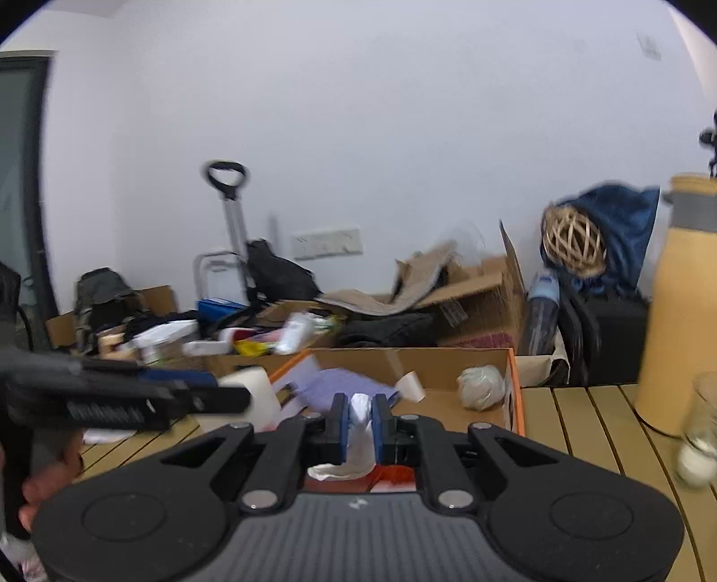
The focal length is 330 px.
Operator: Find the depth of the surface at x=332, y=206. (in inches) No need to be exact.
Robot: approx. 42 inches
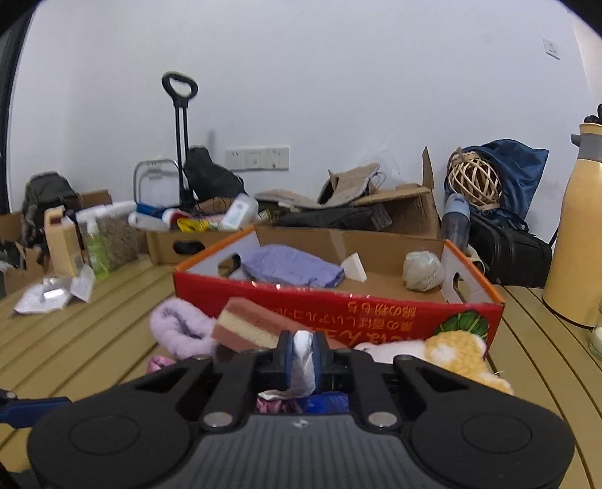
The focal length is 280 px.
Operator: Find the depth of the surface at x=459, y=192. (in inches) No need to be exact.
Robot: approx. 30 inches
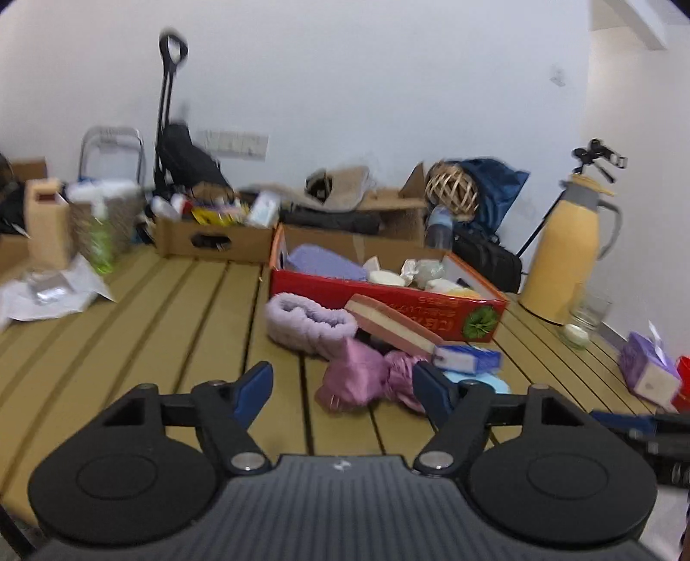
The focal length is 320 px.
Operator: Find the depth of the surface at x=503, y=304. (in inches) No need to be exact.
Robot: approx. 16 inches
